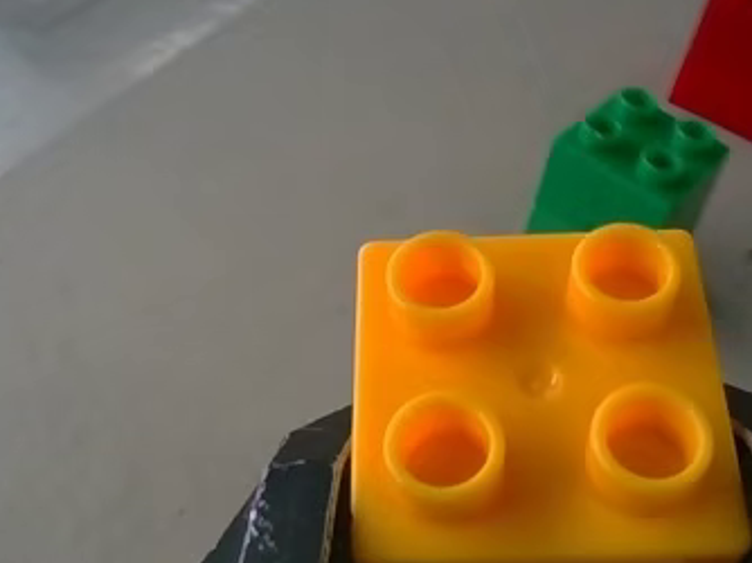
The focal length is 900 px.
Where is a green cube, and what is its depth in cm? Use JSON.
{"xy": [629, 163], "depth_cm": 18.6}
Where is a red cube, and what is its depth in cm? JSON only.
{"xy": [748, 43], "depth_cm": 23.7}
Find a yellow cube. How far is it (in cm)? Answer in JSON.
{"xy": [541, 438], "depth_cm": 7.7}
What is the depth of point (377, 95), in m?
0.234
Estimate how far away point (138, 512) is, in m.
0.152
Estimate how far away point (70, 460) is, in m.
0.156
